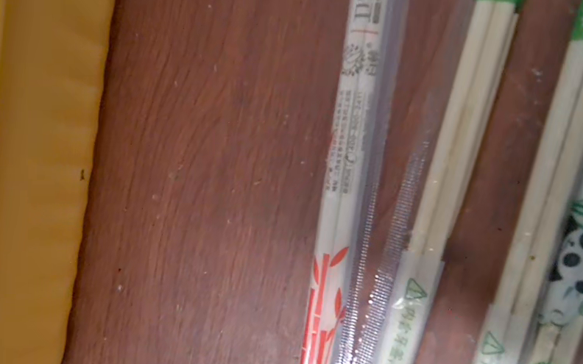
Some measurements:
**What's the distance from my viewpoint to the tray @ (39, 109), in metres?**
0.176 m

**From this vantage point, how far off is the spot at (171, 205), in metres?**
0.196 m

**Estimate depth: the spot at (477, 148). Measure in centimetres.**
15.2 cm

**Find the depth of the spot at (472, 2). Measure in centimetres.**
15.4 cm

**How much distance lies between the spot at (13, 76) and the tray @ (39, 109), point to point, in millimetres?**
16 mm

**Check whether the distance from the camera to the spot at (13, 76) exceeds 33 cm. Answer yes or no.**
No

